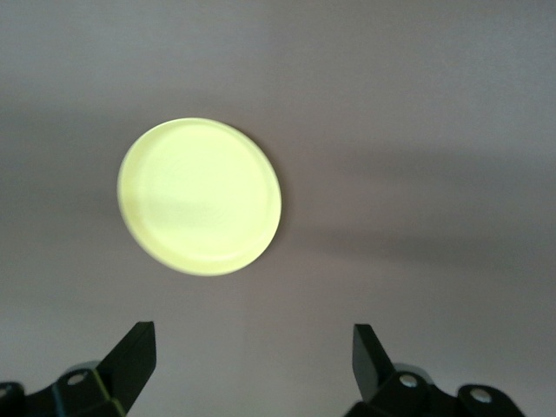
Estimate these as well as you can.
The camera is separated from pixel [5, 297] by four hundred sixty-seven millimetres.
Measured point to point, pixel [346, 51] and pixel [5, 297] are five hundred forty-seven millimetres apart.
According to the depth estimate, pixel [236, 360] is four hundred seventy millimetres from the camera.
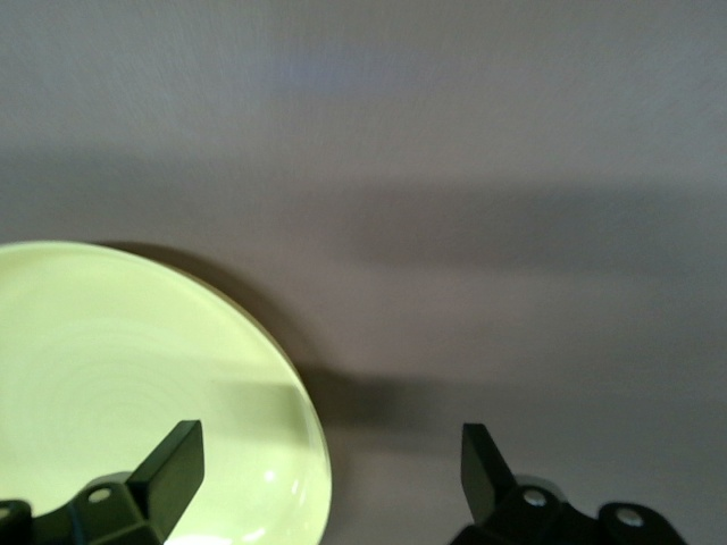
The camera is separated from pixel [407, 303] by one hundred sixty-six millimetres.
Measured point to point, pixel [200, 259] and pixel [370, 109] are eighty-three millimetres apart.
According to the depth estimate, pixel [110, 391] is one hundred eighty-two millimetres from the camera.
